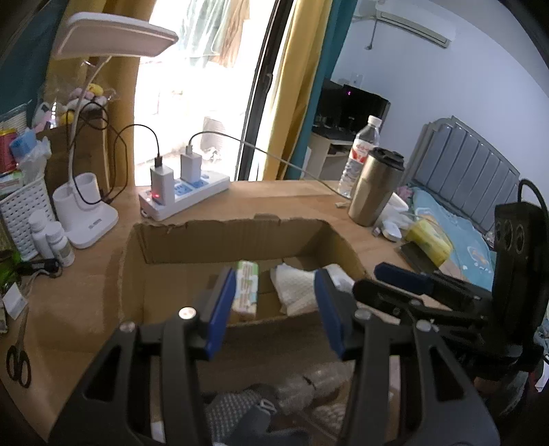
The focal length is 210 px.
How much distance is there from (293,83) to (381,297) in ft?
3.189

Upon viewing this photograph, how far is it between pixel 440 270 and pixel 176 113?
1916mm

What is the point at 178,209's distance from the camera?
13.61 inches

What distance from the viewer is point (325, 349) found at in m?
0.211

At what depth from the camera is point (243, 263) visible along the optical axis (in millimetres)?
228

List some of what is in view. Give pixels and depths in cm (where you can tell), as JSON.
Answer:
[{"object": "green-and-white tissue pack", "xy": [245, 292], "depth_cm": 19.9}, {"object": "grey knit", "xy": [236, 408]}, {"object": "open cardboard box", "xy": [233, 236], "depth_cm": 26.2}, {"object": "steel tumbler", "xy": [375, 188], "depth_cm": 38.7}, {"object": "power strip", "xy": [185, 199], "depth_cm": 35.0}, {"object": "white cloth", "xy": [296, 288], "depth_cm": 21.3}]

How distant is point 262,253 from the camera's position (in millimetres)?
293

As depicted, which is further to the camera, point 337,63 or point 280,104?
point 337,63

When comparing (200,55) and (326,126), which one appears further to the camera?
(326,126)

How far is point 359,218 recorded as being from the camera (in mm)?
436

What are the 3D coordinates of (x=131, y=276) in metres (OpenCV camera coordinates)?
(-0.145, 0.056, 0.175)

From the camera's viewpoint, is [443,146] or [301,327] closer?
[301,327]

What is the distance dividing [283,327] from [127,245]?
18.4cm

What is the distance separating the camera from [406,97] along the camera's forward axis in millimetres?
1470

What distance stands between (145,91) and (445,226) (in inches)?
103.16

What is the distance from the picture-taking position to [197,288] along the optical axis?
0.236 meters

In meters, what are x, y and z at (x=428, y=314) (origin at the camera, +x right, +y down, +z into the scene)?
(0.093, 0.055, 0.091)

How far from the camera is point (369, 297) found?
0.434ft
